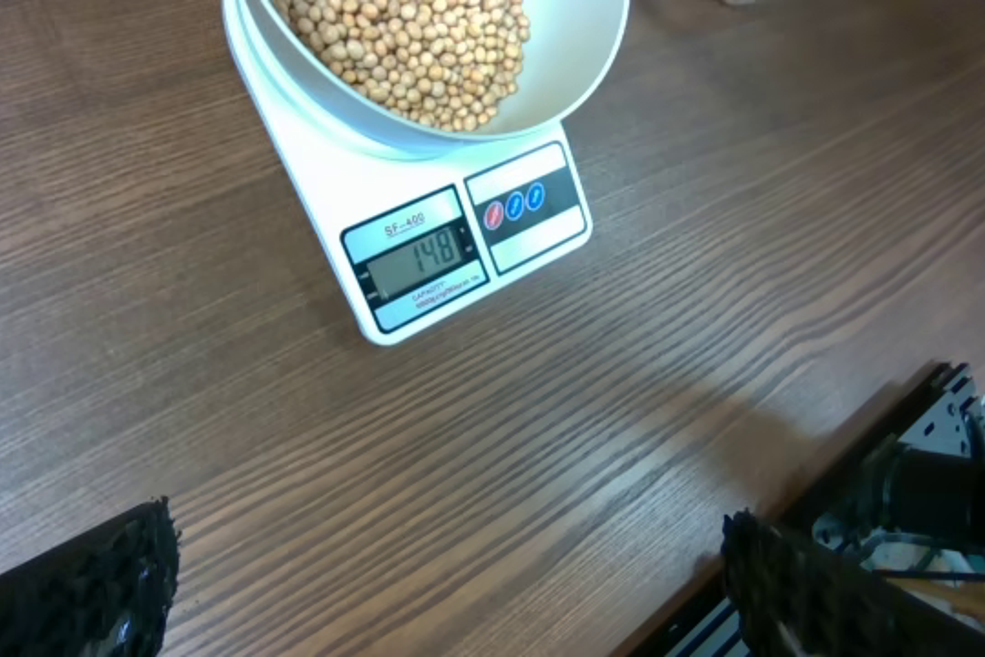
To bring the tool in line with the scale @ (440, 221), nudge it left.
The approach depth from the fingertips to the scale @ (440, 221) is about twenty-three centimetres.
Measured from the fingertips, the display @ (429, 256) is twenty-two centimetres away.
